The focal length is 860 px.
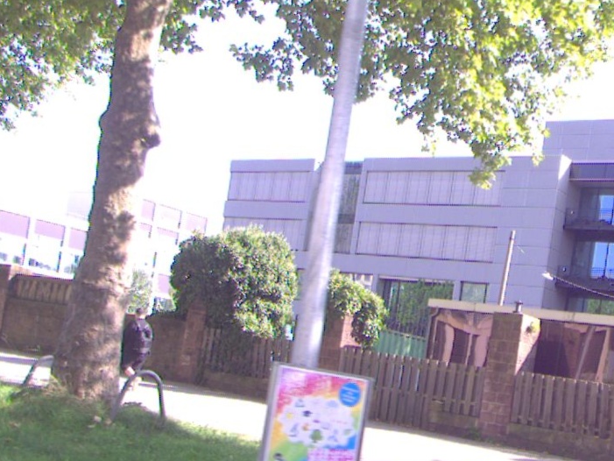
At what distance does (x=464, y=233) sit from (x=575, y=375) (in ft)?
143

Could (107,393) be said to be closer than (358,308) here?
Yes

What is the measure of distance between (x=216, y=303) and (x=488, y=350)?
7.57 meters

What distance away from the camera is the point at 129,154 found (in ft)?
38.1

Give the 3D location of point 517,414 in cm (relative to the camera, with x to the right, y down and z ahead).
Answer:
(405, 341, 1634)

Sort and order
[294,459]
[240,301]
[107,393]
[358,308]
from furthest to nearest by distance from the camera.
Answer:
[240,301] > [358,308] > [107,393] > [294,459]

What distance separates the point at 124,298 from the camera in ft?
37.9

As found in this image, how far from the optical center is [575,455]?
15.2 m

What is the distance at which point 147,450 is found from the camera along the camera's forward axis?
960cm

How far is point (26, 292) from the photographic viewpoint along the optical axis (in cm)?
2958

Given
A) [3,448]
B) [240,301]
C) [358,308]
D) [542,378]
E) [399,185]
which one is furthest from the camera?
[399,185]

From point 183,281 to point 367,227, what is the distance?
42958 mm

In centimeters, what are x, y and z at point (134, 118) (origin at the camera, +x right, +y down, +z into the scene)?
(-203, -127, 1173)

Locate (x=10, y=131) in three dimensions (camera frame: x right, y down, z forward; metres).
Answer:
(-8.60, -2.70, 29.51)

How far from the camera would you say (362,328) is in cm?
2029

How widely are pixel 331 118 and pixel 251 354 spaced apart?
1649 cm

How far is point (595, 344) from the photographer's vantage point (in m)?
16.8

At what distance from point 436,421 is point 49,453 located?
10.3m

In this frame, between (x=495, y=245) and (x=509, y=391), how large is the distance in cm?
4258

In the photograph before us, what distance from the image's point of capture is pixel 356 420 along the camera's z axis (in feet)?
18.2

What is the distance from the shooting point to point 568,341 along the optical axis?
17225 millimetres

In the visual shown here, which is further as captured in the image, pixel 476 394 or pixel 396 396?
pixel 396 396

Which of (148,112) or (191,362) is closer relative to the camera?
(148,112)
